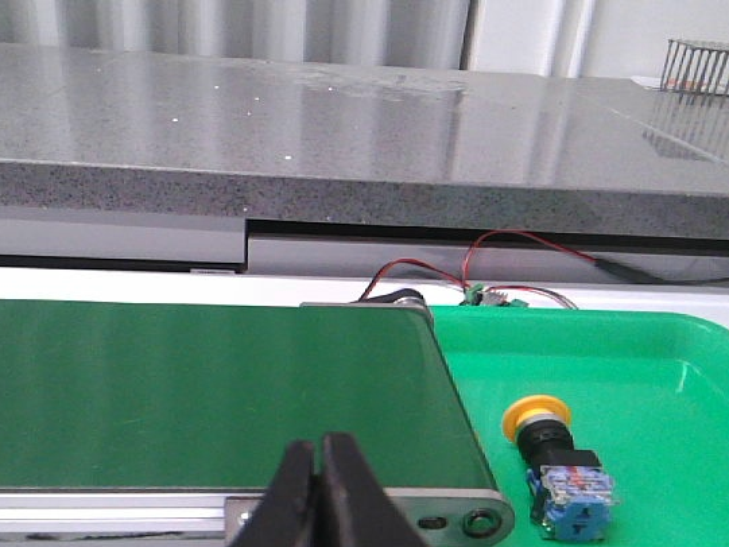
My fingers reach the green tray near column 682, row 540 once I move 7.1 inches right, 6.2 inches down and 7.0 inches forward.
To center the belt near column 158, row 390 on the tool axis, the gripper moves 3.1 inches left and 3.0 inches down.
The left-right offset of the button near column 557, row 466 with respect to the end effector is 4.7 inches right.
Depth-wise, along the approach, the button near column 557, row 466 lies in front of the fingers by 7.5 inches.
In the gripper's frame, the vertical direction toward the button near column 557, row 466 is down.
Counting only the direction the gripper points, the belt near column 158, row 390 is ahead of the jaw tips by 7.2 inches.
